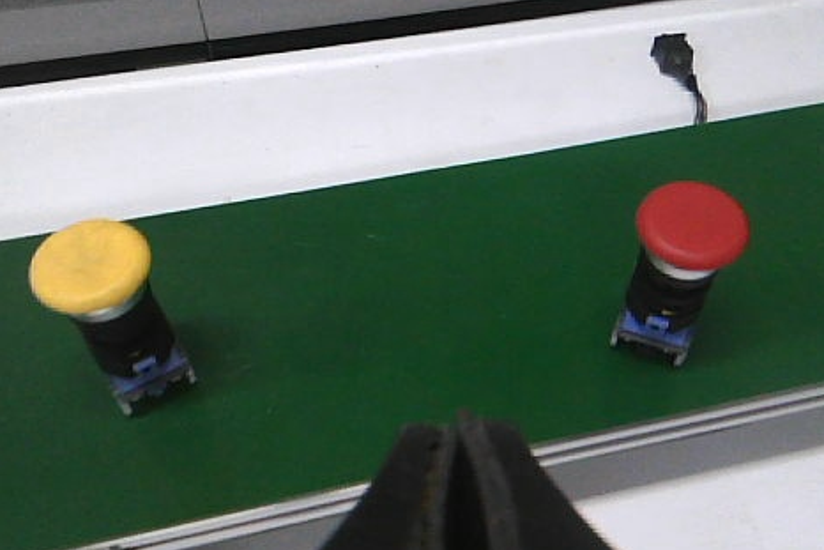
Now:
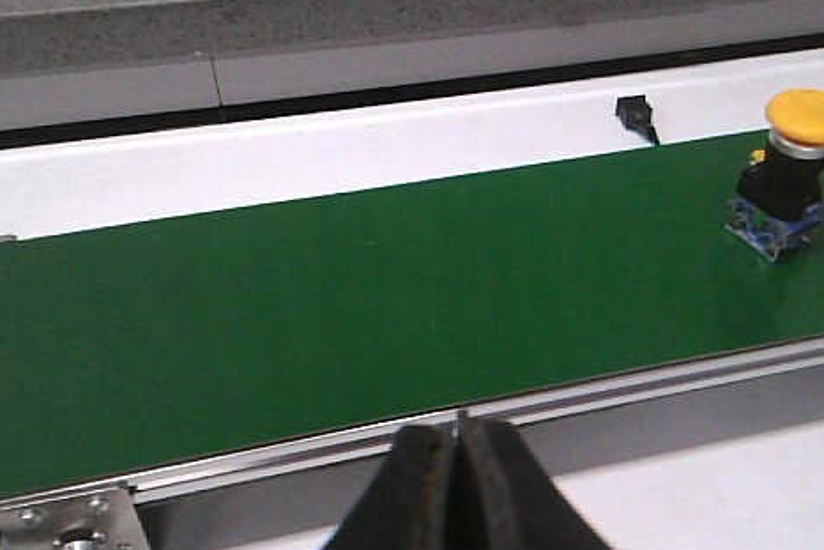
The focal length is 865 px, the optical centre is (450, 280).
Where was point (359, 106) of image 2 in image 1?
[365, 41]
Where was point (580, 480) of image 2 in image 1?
[604, 505]
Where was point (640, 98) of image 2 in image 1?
[681, 37]
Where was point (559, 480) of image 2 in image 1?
[583, 504]
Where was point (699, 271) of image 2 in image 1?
[748, 286]
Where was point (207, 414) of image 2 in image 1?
[203, 465]
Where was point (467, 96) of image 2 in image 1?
[484, 28]
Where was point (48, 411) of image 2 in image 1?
[27, 460]
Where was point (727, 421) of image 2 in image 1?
[764, 436]
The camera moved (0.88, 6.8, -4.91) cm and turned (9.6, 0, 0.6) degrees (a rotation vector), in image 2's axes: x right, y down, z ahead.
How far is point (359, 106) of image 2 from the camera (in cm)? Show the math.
Same point in image 1: (365, 41)
Lens distortion: small
With the camera's turn undone = (365, 41) rotated by (-9.6, 0, -0.6) degrees = (366, 192)
Disparity in y = 192 - 106 = 86 px
Pixels from centre = 192 - 280 = -88 px
Depth = (focal length * move down - pixels from centre * move ahead) / disparity = (865 * 6.8 - (-88) * (-4.91)) / 86 = (5882 - 432.08) / 86 = 5449.92 / 86 = 63.4 cm
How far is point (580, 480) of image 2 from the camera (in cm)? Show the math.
Same point in image 1: (604, 505)
Lens distortion: small
With the camera's turn undone = (604, 505) rotated by (-9.6, 0, -0.6) degrees = (617, 667)
Disparity in y = 667 - 480 = 187 px
Pixels from centre = 667 - 280 = 387 px
Depth = (focal length * move down - pixels from centre * move ahead) / disparity = (865 * 6.8 - 387 * (-4.91)) / 187 = (5882 - (-1900.17)) / 187 = 7782.17 / 187 = 41.6 cm
